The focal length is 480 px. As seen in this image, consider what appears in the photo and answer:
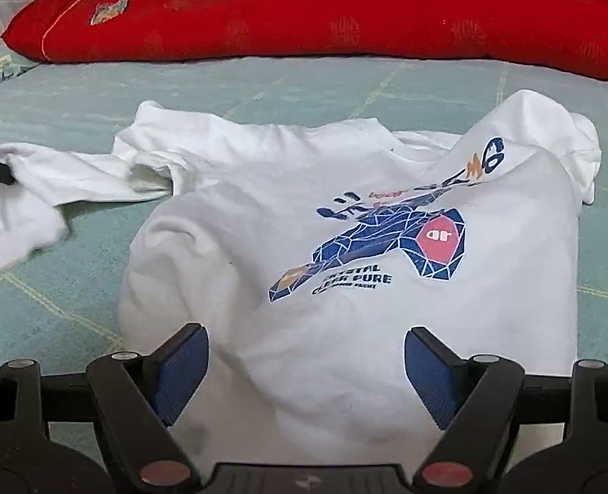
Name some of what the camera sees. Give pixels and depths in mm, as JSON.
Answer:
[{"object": "white sweatshirt", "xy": [363, 246], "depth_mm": 230}, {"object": "pillow", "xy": [4, 2], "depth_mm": 1083}, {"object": "long red quilt", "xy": [389, 18], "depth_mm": 673}]

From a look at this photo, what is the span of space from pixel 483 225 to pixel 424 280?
43mm

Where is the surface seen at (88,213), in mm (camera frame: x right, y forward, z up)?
(-200, 412, 30)

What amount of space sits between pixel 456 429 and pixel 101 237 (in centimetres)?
36.7

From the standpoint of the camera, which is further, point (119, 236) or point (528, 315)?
point (119, 236)

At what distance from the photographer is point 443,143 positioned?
0.427 m

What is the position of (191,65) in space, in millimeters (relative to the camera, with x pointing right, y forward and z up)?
(-205, 804, 325)

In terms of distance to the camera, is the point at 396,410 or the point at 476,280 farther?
the point at 476,280

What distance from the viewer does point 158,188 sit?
419 millimetres

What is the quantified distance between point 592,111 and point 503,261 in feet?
1.448

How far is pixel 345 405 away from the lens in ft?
0.560

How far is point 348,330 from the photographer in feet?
0.609

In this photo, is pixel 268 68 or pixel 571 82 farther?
pixel 268 68

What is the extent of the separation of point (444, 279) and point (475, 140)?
0.161 meters

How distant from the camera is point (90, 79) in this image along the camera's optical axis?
83.3 cm

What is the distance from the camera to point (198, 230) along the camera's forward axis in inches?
8.87

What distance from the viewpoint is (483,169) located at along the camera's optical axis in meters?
0.301

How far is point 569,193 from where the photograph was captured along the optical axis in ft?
0.765
